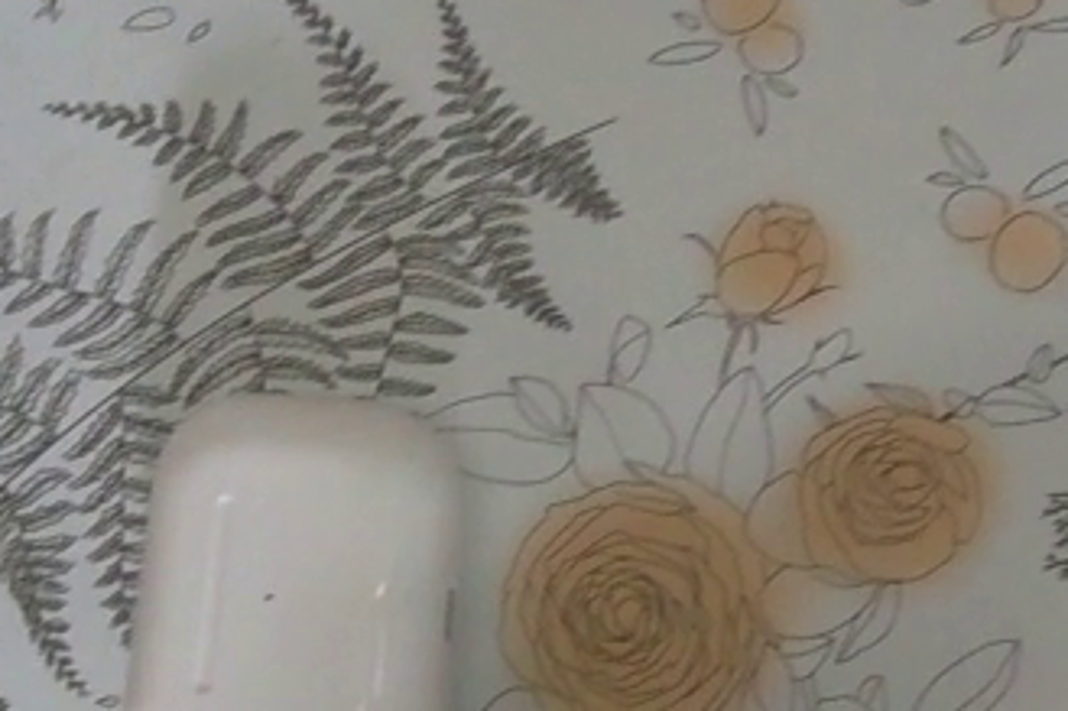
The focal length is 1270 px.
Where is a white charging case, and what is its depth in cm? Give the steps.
Pixel: (287, 693)
Endpoints: (142, 597), (449, 620)
Size in pixels = sqrt((449 - 142)^2 + (620 - 597)^2) = 308 px
Actual size ≈ 4.2 cm
Distance = focal length * actual size / size in pixels = 1270 * 4.2 / 308 = 17.3 cm
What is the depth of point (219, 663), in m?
0.169
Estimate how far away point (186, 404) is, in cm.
20.0
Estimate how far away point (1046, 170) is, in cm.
19.3
